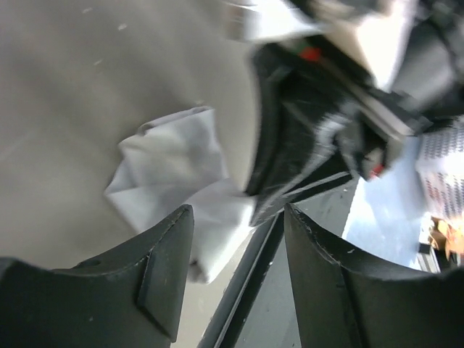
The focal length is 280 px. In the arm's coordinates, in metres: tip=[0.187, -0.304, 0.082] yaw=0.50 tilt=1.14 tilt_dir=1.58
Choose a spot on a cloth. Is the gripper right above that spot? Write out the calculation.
Cloth: pixel (172, 166)
Where the gripper would land: (198, 208)
Offset right in the picture ≈ 0.005 m, after correcting for the viewing angle (in raw pixels, the point is left of the landing spot)
Offset up in the picture ≈ 0.029 m
Picture right, in the arm's axes = (cos(yaw), sin(yaw)) = (cos(0.50), sin(0.50)) = (0.878, 0.479)
Picture up, in the arm's axes = (-sin(yaw), cos(yaw)) = (-0.479, 0.878)
Move = offset right × picture right + offset up × picture up = 0.005 × (0.878, 0.479) + 0.029 × (-0.479, 0.878) = (-0.010, 0.028) m
Goal = tip + move = (0.187, -0.304) + (-0.010, 0.028) = (0.177, -0.276) m
Length of the move = √((-0.010)² + 0.028²) = 0.030 m
Lined up (within 0.02 m)? 0.030 ≥ 0.02, so no
